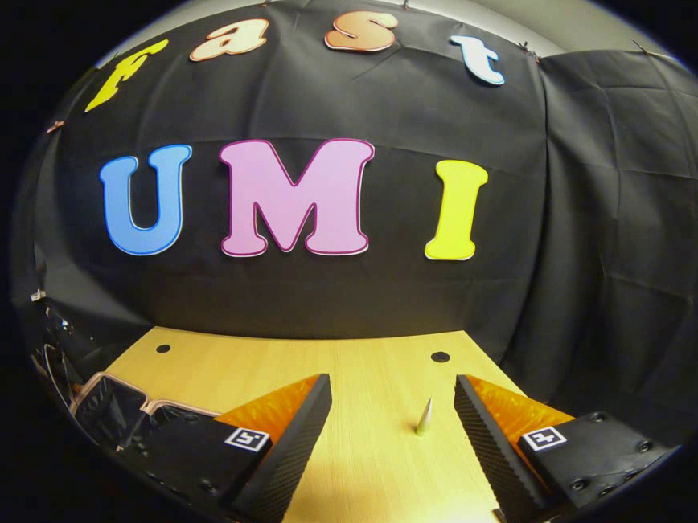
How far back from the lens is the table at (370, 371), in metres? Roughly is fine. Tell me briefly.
The distance from the camera to the table at (370, 371) is 0.58m.

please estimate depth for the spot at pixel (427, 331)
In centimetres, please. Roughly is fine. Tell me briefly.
The camera sees the spot at pixel (427, 331) at a depth of 74cm.

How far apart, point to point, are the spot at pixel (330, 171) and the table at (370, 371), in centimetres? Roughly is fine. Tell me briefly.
The straight-line distance between the spot at pixel (330, 171) and the table at (370, 371) is 55cm.

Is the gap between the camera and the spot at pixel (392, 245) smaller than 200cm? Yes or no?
yes

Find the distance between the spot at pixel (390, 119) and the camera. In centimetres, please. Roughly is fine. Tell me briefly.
From the lens, the spot at pixel (390, 119) is about 52cm away.

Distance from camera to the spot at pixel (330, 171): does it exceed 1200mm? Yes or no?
no

